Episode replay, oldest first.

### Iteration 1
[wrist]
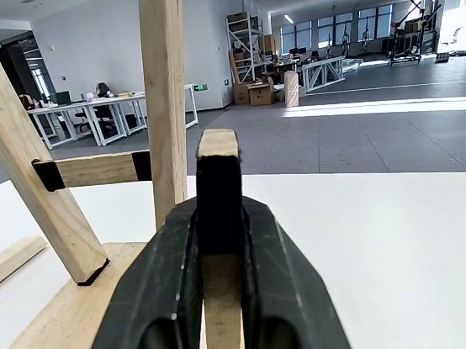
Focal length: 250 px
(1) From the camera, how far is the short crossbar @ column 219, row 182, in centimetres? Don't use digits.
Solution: seven centimetres

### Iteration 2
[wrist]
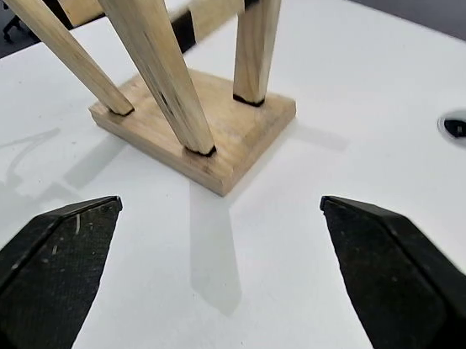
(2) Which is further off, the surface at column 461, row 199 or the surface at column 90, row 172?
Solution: the surface at column 90, row 172
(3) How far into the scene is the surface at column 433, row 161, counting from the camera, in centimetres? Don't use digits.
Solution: twenty-five centimetres
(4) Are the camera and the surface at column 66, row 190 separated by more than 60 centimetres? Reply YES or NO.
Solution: NO
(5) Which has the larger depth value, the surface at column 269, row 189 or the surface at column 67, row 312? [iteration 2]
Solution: the surface at column 269, row 189
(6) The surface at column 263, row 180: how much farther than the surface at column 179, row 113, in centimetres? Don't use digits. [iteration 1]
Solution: twenty-seven centimetres
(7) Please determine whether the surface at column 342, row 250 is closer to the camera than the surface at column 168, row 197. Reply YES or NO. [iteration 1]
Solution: NO
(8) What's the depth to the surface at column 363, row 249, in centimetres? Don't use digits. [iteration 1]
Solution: twenty-seven centimetres
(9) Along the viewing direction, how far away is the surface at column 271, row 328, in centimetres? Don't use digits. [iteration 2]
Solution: eighteen centimetres
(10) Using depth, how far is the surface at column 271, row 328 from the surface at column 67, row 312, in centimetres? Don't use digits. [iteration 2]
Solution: sixteen centimetres
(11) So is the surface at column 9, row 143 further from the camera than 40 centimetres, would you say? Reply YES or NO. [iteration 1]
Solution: NO
